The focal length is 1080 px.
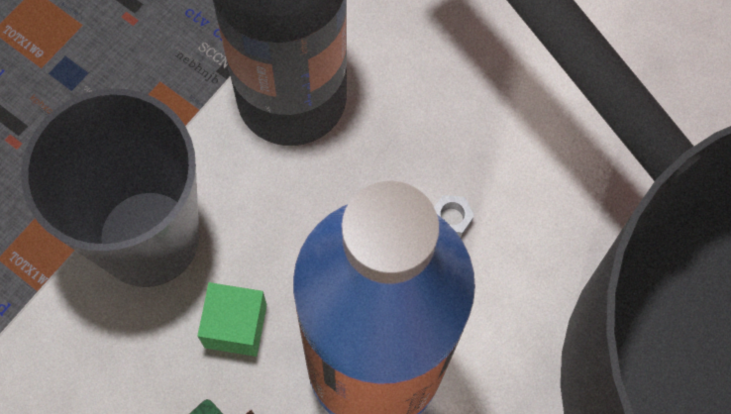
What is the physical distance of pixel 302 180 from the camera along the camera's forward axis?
1.867ft

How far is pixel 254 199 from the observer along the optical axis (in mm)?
565

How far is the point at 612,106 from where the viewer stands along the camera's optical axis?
0.457 m

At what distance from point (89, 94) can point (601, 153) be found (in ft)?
0.879

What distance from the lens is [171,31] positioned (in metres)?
1.398

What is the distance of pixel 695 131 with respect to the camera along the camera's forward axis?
58.2cm

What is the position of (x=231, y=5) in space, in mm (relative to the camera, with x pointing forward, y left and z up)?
(449, 56, 84)

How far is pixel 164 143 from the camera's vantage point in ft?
1.652

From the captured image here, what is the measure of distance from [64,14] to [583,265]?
102.5 centimetres

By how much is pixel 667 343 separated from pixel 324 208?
18.5cm

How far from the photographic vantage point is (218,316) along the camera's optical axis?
51.6 centimetres

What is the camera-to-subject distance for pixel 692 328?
0.542m

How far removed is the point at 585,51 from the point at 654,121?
41 millimetres

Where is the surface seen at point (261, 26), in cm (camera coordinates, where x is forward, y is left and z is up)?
(45.5, 4.4, 7.6)

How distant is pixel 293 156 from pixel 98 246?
0.148m

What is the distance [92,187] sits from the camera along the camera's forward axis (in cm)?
52.9

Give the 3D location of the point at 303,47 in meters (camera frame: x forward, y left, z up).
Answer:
(0.476, 0.027, 0.070)
